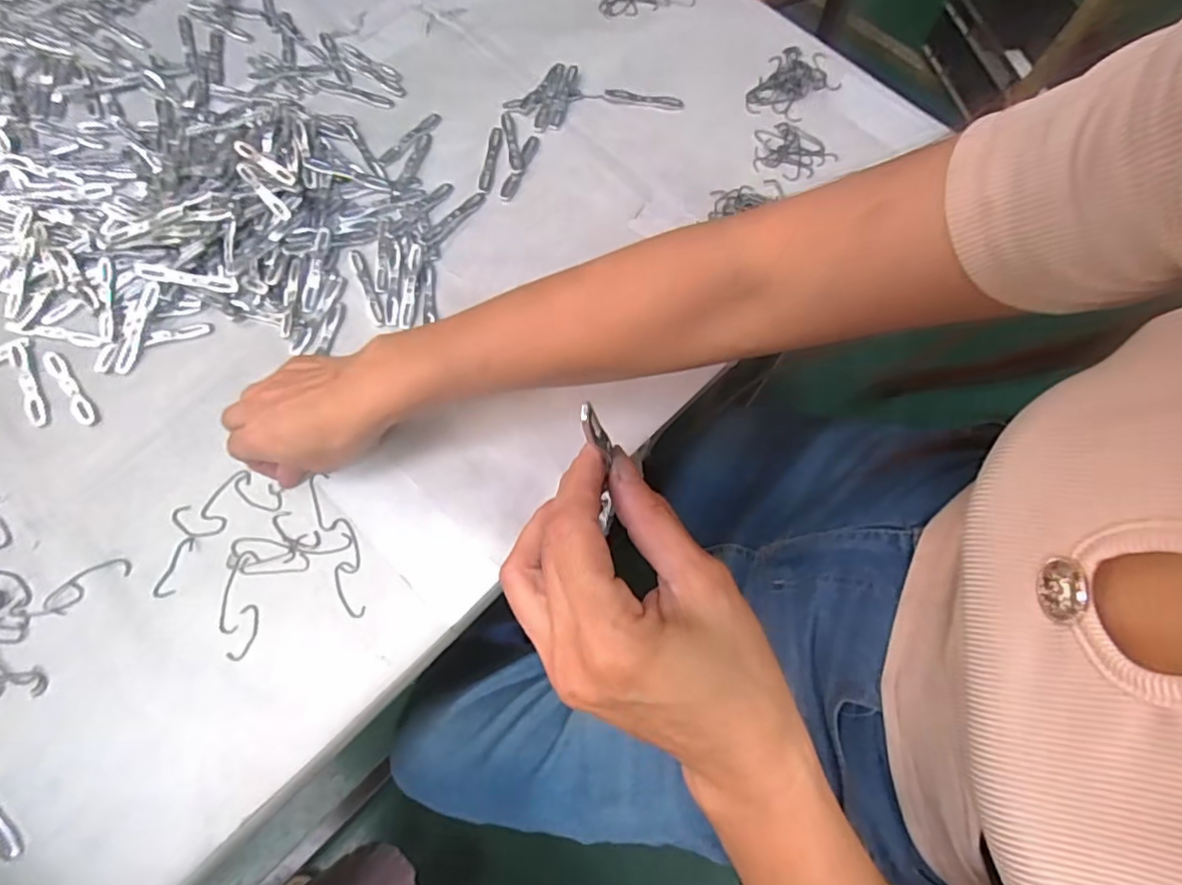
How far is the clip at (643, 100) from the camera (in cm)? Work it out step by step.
Opposite edges: (602, 95), (684, 105)
Actual size: about 7.3 cm
Apparent size = sqrt((684 - 602)^2 + (105 - 95)^2) = 83 px
Focal length: about 590 px
Depth = focal length * actual size / apparent size = 590 * 7.3 / 83 = 51.9 cm
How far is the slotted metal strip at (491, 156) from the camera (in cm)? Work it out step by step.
Opposite edges: (499, 127), (483, 192)
Actual size: about 5.6 cm
Apparent size = sqrt((499 - 483)^2 + (192 - 127)^2) = 67 px
Depth = focal length * actual size / apparent size = 590 * 5.6 / 67 = 49.3 cm
